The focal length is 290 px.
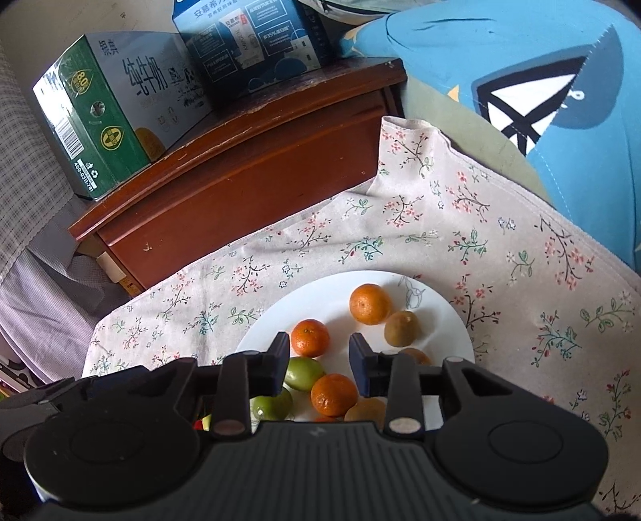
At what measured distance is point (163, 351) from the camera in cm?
32.5

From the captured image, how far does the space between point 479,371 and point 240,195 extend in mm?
349

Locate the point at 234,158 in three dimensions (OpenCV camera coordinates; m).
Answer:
(-0.098, -0.133, 0.330)

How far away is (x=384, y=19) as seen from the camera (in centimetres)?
26.4

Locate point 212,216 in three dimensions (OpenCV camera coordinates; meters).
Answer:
(-0.138, -0.070, 0.377)

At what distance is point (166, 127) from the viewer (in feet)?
1.114

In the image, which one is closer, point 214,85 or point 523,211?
point 523,211

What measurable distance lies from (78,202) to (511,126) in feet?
2.747

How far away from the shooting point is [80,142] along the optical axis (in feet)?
0.842

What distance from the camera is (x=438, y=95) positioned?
0.774ft

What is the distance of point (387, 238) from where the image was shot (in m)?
0.310

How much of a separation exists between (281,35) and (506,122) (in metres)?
0.420

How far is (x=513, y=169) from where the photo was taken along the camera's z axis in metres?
0.179

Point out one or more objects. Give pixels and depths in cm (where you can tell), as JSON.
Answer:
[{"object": "plate", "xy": [261, 340]}, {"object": "orange", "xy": [333, 395], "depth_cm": 18.9}]

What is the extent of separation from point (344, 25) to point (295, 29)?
0.353 ft

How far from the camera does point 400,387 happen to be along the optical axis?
2.86 inches

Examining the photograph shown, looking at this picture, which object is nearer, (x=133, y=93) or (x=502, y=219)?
(x=502, y=219)

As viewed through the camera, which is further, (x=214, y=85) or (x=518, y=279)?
(x=214, y=85)
